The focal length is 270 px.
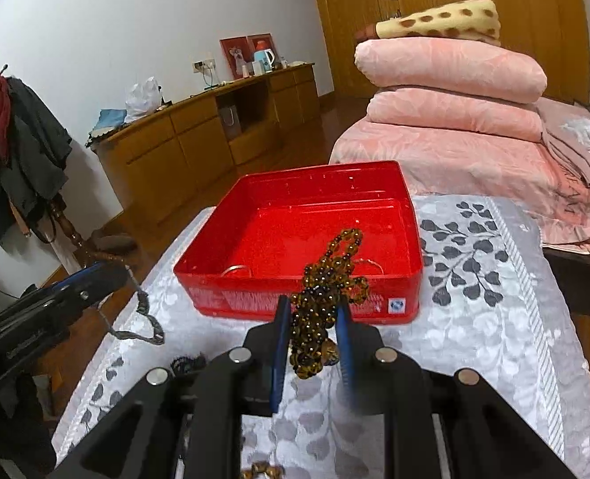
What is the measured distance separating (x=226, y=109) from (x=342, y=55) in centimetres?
246.1

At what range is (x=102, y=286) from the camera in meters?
0.134

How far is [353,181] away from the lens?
1.302 ft

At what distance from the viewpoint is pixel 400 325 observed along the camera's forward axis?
9.25 inches

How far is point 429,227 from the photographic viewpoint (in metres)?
0.332

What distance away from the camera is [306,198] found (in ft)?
1.414

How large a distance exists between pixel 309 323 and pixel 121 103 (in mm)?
2062

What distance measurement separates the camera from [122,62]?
4.370 ft

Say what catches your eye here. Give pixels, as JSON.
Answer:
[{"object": "brown bead necklace", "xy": [326, 298]}, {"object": "brown bead ring", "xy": [263, 477]}]

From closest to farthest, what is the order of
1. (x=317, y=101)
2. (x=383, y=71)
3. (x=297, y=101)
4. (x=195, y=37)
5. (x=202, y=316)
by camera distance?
(x=202, y=316), (x=383, y=71), (x=195, y=37), (x=297, y=101), (x=317, y=101)

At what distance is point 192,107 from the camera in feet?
4.921

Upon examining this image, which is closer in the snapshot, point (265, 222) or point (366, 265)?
point (366, 265)

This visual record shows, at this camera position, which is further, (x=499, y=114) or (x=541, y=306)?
(x=499, y=114)

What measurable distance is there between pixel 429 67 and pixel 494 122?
0.263 metres

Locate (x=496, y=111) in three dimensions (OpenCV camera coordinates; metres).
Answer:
(0.610, -0.395, 0.594)

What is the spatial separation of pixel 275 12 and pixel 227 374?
347.3 centimetres

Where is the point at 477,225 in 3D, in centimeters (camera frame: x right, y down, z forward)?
(24.6, -1.8, 30.9)

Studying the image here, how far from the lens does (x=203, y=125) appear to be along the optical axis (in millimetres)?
1606
